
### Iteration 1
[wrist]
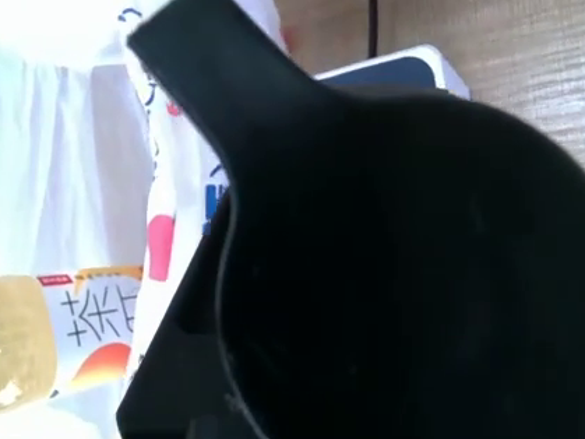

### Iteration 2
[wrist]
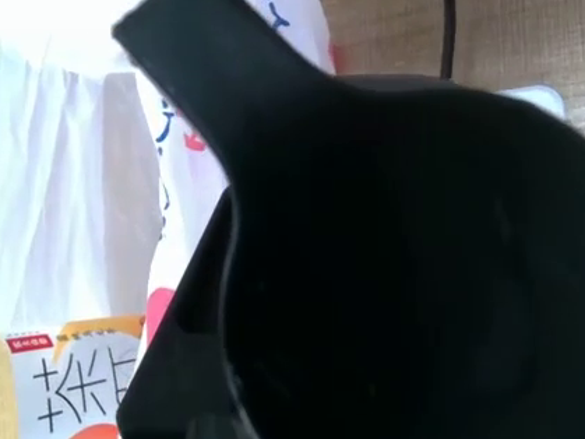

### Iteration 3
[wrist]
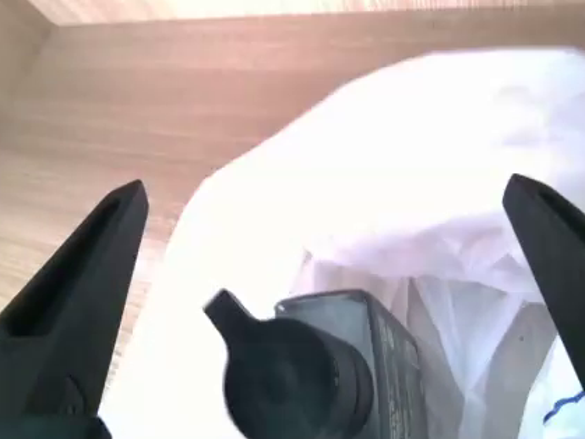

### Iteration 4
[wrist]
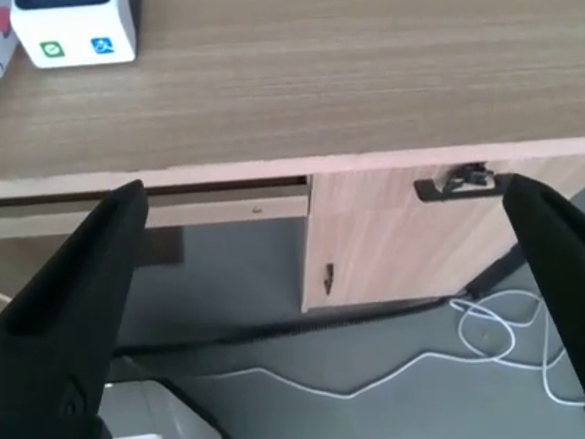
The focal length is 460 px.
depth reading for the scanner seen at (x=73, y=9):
379 mm
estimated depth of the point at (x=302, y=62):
432 mm
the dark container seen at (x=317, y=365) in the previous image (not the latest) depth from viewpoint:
102 mm
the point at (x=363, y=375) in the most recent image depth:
1023 mm
